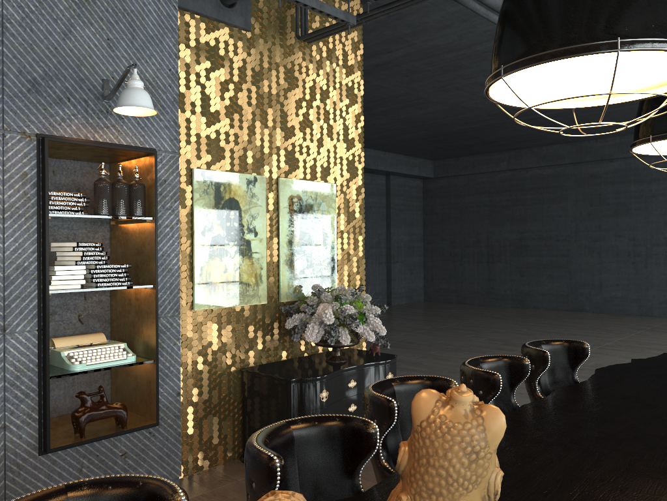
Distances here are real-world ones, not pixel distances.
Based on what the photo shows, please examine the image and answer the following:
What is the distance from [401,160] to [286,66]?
11617mm

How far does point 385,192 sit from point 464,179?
2.37m

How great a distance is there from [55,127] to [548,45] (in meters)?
2.90

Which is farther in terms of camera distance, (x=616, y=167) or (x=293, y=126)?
(x=616, y=167)

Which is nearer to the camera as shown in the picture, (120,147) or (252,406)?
(120,147)

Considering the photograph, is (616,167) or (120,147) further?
(616,167)

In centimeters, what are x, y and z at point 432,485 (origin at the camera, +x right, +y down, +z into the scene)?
(17, 42, 100)

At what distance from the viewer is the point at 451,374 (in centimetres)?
767

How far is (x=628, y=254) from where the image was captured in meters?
14.0

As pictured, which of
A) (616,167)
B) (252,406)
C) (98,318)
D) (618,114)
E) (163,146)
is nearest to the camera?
(163,146)

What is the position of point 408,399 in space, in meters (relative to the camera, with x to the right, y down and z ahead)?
(0.34, 0.70, 2.61)

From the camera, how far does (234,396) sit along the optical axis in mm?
4643

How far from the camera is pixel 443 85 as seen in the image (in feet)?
30.9

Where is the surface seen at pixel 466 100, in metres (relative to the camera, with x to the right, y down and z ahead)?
(2.41, -2.60, 10.45)

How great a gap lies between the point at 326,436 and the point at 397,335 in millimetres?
9273

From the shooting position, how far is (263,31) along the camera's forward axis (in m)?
4.91

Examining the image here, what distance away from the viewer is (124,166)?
4091mm

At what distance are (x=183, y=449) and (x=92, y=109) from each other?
2.50 metres

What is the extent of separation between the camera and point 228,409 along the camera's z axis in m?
4.60

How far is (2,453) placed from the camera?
318cm

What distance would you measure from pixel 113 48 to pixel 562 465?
3404 millimetres

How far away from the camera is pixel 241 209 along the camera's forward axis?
468cm

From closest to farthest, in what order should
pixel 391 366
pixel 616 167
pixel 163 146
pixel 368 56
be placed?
pixel 163 146 < pixel 391 366 < pixel 368 56 < pixel 616 167
